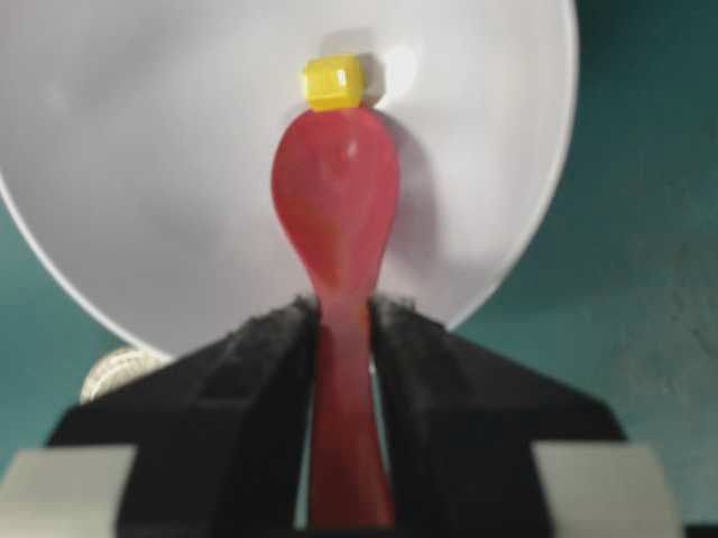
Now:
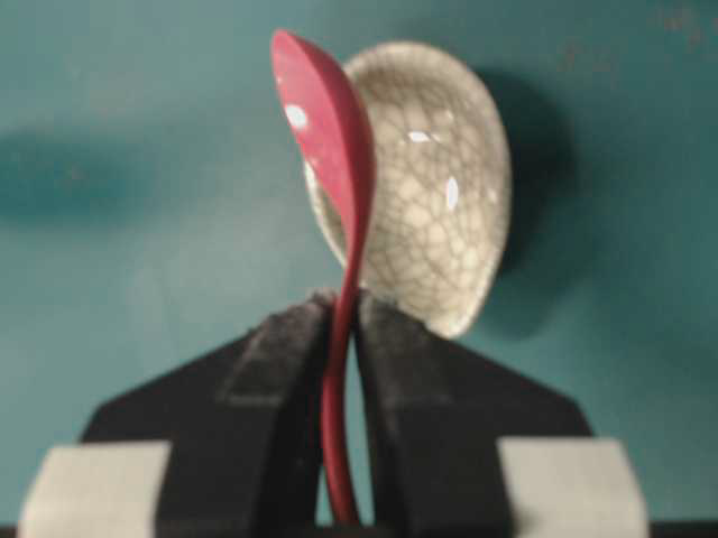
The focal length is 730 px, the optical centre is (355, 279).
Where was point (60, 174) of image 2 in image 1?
out of view
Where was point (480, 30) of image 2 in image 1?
hidden
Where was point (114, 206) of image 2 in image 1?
out of view
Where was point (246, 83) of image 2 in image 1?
[20, 311]
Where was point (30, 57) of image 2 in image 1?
out of view
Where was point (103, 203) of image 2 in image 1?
out of view
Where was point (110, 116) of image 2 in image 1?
out of view
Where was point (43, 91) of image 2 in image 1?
out of view
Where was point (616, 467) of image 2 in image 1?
on the gripper
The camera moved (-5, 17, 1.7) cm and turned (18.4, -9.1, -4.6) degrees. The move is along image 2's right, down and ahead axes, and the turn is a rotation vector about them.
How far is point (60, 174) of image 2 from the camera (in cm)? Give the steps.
Match in image 1: out of view, so can't triangulate
Depth by eye: about 30.1 cm
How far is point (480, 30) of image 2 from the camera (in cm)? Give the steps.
Match in image 1: hidden, so can't triangulate
Depth by eye: about 23.9 cm
